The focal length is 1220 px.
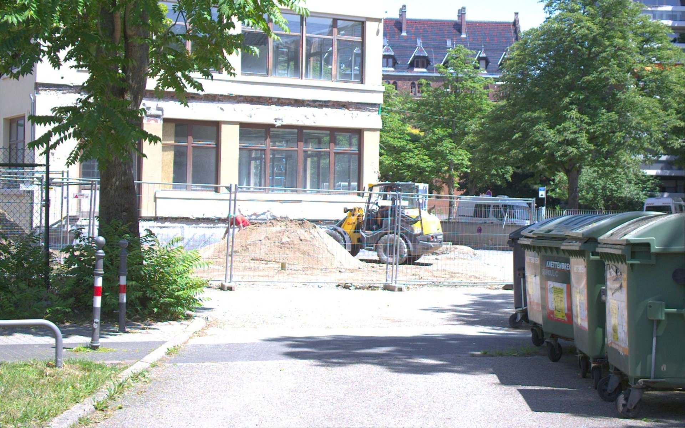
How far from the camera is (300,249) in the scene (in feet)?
112

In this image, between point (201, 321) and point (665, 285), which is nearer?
point (665, 285)

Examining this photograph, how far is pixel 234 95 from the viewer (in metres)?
43.9

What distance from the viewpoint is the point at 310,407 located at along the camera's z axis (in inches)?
354

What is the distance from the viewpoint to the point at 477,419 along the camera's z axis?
8.61 m

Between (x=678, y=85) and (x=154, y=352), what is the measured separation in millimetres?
46865

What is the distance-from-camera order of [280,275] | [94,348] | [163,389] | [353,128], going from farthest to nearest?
[353,128], [280,275], [94,348], [163,389]

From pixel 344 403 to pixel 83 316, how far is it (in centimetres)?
624

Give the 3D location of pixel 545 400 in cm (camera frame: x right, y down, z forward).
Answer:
(162, 149, 962)

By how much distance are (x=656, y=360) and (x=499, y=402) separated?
144cm

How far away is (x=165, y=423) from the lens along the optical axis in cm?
809

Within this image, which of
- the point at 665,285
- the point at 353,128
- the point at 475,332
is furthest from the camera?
the point at 353,128

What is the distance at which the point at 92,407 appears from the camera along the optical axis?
8462mm

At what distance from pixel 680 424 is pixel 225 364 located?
4532 millimetres

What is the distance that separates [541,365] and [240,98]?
108 feet

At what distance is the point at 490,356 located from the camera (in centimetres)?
1280

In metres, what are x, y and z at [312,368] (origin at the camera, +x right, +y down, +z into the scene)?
(-0.26, 1.47, 11.39)

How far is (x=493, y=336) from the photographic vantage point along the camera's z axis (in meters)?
15.4

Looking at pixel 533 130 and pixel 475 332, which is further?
pixel 533 130

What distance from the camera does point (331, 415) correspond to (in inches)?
338

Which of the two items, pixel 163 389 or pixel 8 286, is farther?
pixel 8 286

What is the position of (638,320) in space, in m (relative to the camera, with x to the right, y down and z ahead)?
(2.10, 0.78, 8.62)

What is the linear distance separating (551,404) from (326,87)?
36647mm
